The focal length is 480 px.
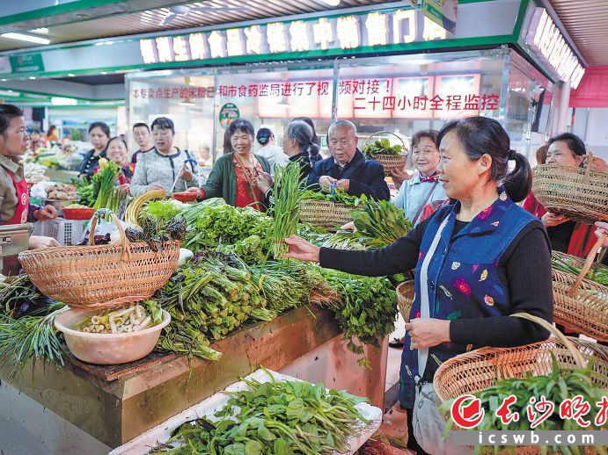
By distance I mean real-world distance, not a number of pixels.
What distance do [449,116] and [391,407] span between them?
3.77 metres

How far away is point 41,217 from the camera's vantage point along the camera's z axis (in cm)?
380

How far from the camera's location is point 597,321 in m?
2.04

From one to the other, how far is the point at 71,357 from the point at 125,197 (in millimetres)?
2886

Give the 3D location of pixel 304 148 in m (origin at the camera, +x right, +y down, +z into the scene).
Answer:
(0.01, -0.79, 4.81)

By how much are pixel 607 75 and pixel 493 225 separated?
9948mm

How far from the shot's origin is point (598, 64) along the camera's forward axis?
31.7ft

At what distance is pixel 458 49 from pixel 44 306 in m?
5.37

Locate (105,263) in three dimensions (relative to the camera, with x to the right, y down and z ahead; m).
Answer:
(-0.65, 0.12, 1.54)

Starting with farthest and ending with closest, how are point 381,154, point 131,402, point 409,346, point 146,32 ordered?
point 146,32, point 381,154, point 409,346, point 131,402

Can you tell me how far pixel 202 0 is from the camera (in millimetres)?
4266

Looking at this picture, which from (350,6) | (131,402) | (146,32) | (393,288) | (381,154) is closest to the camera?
(131,402)

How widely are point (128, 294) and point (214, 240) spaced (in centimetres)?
114

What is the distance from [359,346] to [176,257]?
1.44 meters

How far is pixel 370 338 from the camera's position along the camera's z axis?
2.83m

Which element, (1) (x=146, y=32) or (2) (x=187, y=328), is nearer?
(2) (x=187, y=328)

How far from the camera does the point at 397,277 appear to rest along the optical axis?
289 centimetres

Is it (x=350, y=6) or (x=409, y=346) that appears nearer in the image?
(x=409, y=346)

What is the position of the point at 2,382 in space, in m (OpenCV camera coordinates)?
(-1.38, 0.71, 2.17)

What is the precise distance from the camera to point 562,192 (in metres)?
2.80

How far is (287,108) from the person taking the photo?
7.34 metres

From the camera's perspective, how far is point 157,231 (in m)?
1.77

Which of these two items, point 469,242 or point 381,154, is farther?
point 381,154
